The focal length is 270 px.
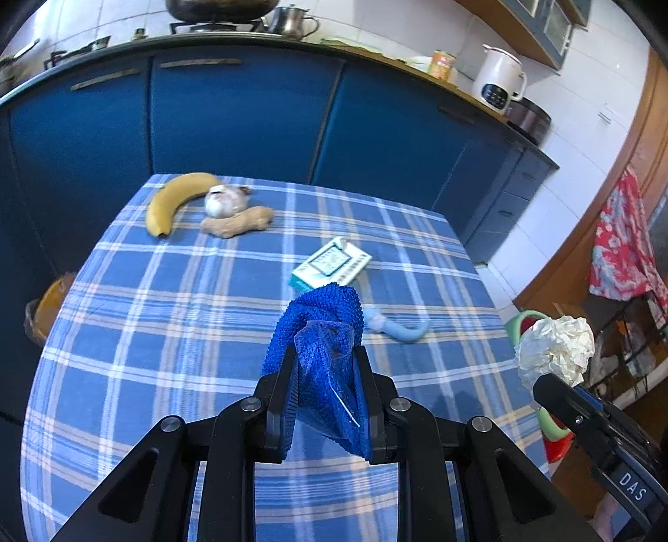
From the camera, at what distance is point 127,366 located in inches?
6.52

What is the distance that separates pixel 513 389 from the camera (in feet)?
0.822

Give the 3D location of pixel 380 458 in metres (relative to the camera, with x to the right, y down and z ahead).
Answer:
(0.014, 0.055, 0.064)

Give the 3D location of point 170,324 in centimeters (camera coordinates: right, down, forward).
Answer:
(-14.8, 4.7, 20.6)

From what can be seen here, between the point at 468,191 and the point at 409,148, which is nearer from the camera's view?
the point at 409,148

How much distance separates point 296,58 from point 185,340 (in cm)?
52.0

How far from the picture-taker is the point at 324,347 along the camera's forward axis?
0.107 m

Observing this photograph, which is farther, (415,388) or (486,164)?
(486,164)

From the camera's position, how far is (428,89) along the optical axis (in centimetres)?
53.2

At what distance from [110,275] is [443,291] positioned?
1.343ft

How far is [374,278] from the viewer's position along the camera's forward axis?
1.046 ft

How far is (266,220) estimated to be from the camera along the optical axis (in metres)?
0.320

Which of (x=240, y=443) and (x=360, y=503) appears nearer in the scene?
(x=240, y=443)

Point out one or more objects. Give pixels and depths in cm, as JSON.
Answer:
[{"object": "light-blue scrap", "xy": [399, 330], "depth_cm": 25.6}, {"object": "blue knitted cloth", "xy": [321, 330], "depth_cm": 11.8}, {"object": "small white-green box", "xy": [330, 265], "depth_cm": 28.6}, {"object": "checked table", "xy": [161, 334], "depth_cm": 19.7}, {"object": "ginger root", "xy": [239, 224], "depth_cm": 30.1}, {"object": "banana", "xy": [174, 204], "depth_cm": 29.6}]

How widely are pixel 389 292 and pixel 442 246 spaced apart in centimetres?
17.1

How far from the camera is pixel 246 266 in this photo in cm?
27.9

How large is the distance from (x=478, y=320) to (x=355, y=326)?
10.36 inches

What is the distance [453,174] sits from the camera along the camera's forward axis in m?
0.798
